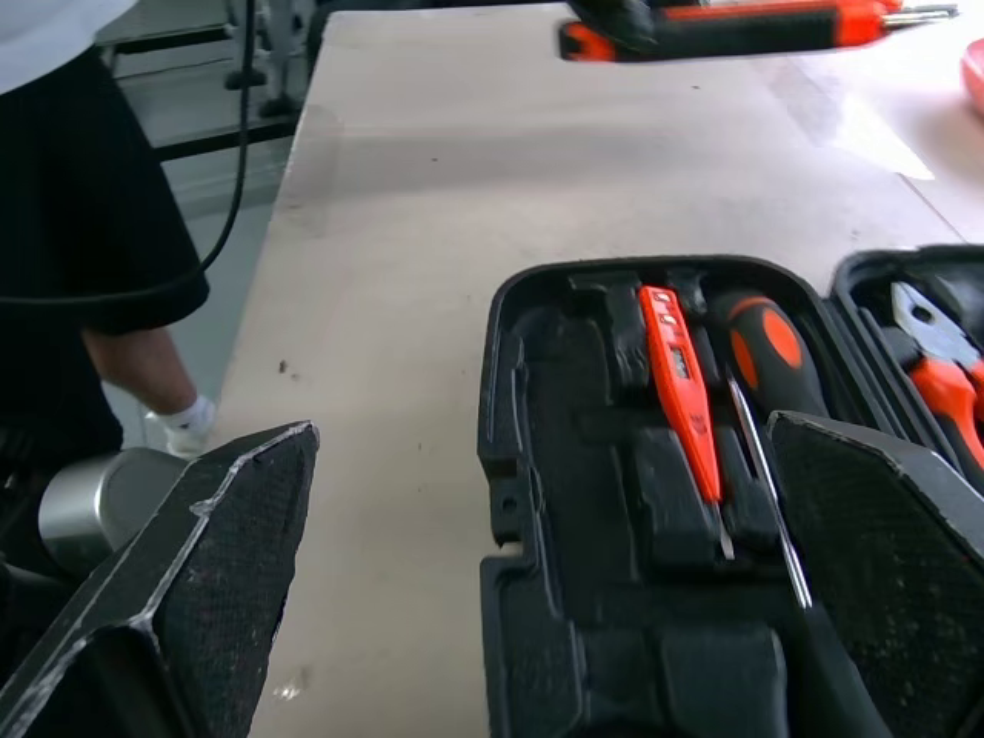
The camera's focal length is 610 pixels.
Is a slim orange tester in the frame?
yes
